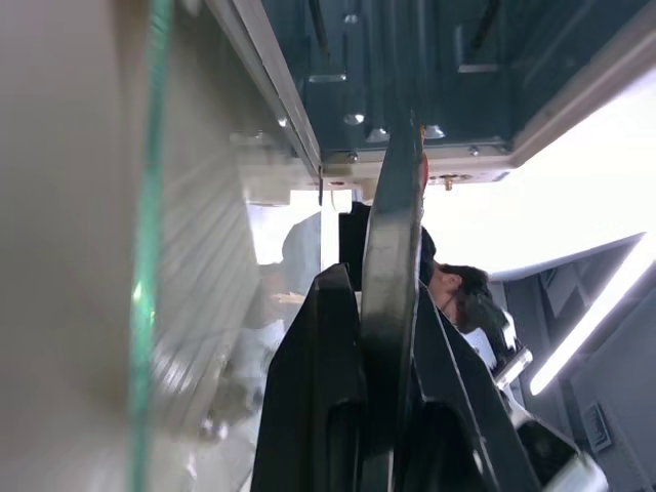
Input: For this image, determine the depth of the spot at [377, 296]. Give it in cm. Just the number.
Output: 6.3
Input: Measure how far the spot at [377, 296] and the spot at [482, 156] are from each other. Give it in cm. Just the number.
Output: 30.3
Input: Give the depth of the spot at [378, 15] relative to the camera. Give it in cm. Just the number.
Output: 30.2
